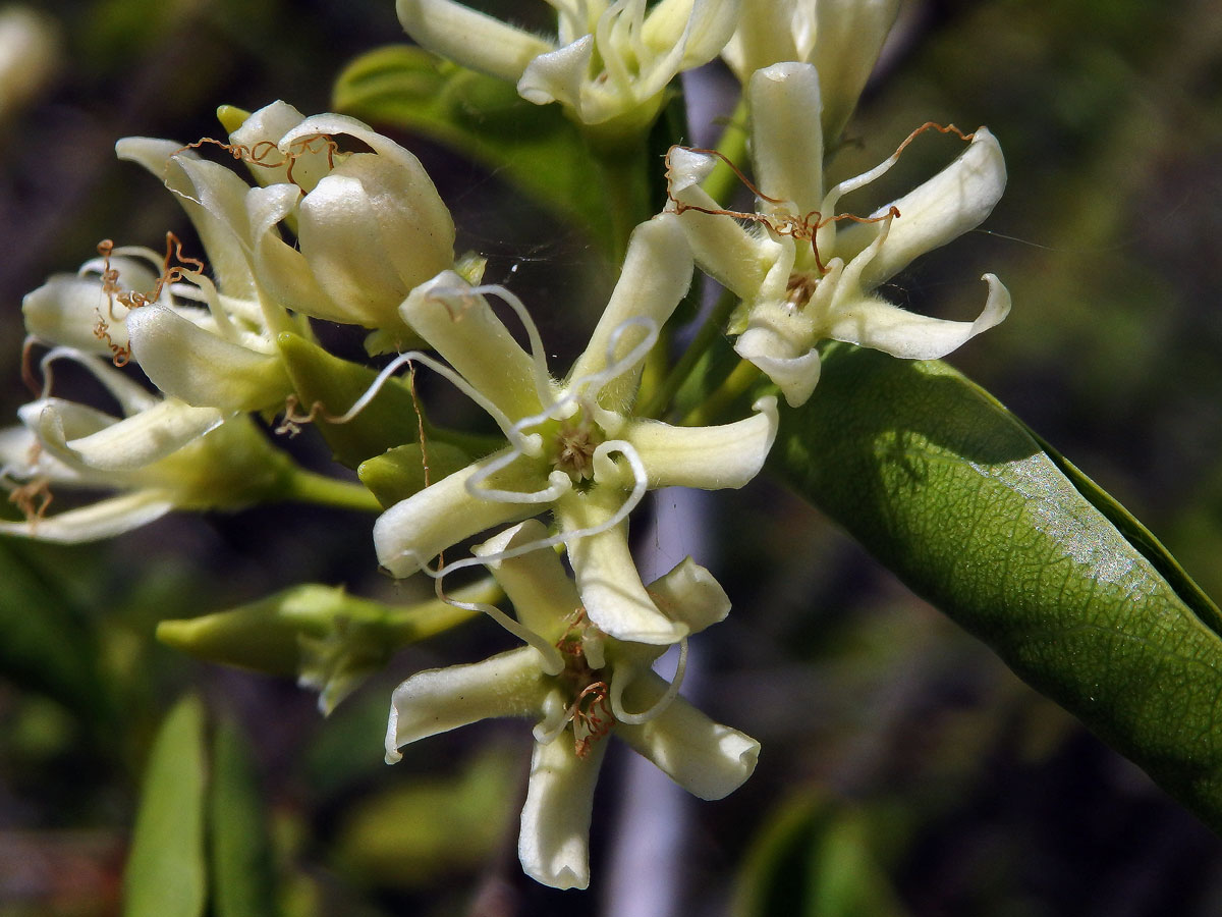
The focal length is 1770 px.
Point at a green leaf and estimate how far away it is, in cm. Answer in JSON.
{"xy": [479, 126], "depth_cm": 11.2}
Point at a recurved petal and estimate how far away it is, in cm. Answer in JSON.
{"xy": [121, 435], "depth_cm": 9.3}
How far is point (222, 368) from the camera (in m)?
0.088
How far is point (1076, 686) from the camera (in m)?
0.083
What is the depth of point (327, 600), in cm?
10.1
